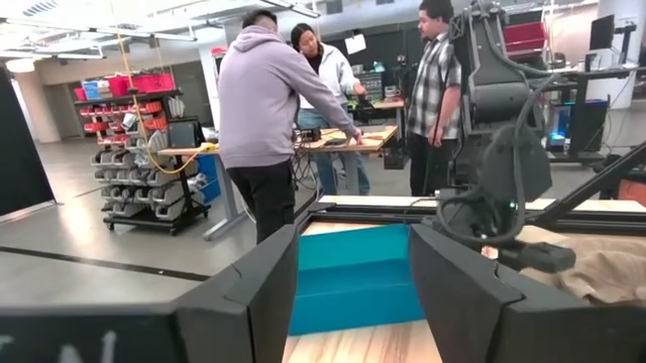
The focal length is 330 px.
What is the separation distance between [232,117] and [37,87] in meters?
5.572

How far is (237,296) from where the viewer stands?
0.061 meters

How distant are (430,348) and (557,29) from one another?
4.127 meters

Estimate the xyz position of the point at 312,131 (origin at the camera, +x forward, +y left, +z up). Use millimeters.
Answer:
(2430, 99, 395)

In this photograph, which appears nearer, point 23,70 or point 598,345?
point 598,345

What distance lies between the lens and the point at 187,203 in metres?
3.454

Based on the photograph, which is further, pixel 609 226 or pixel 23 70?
pixel 23 70

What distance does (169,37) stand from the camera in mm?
5028

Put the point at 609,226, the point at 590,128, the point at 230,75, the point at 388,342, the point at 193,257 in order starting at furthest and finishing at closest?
the point at 590,128, the point at 193,257, the point at 230,75, the point at 609,226, the point at 388,342

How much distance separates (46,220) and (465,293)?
5.191 meters

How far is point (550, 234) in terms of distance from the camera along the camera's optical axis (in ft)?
1.988

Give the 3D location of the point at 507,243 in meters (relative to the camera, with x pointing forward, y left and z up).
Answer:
(0.357, -0.199, -0.065)

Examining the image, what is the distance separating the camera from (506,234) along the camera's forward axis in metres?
0.348

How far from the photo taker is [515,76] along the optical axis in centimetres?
39.1

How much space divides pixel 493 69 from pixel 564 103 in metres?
3.645

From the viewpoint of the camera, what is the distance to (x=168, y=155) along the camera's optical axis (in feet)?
10.176

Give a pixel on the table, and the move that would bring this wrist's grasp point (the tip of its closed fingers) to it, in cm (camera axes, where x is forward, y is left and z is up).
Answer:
(361, 146), offset (190.9, -21.2, 25.4)

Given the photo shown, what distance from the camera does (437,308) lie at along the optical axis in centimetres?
8.5
